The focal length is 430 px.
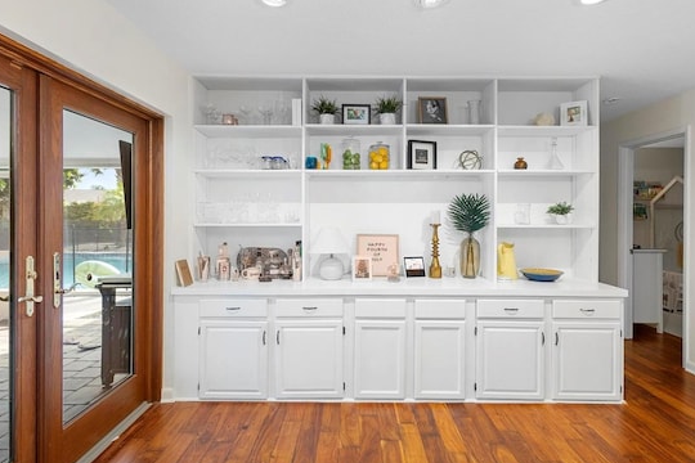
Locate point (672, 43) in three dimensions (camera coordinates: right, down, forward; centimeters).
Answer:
(202, -117, 254)

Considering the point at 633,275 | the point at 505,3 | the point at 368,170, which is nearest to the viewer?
the point at 505,3

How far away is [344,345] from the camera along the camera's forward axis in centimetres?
307

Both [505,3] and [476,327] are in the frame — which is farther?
[476,327]

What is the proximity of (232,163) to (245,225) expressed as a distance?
60 centimetres

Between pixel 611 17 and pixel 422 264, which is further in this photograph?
pixel 422 264

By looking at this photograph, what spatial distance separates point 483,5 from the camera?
2148mm

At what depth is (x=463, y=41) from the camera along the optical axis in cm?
259

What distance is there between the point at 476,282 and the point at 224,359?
6.44ft

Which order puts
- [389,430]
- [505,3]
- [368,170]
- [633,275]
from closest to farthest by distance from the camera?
[505,3] < [389,430] < [368,170] < [633,275]

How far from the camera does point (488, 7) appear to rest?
7.09 ft

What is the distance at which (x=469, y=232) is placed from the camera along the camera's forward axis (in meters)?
3.41

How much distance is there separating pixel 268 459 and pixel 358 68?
2.60 metres

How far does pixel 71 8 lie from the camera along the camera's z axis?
6.58 feet

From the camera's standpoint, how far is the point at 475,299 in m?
3.04

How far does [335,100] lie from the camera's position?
3.53m

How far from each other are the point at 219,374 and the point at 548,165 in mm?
3048

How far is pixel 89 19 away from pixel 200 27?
57 cm

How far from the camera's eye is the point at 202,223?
3.37 m

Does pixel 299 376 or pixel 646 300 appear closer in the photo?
pixel 299 376

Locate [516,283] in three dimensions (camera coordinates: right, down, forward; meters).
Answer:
(1.31, 0.40, 3.24)

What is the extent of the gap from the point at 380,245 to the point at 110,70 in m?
2.22

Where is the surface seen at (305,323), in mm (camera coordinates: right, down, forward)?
(-296, 656, 3072)
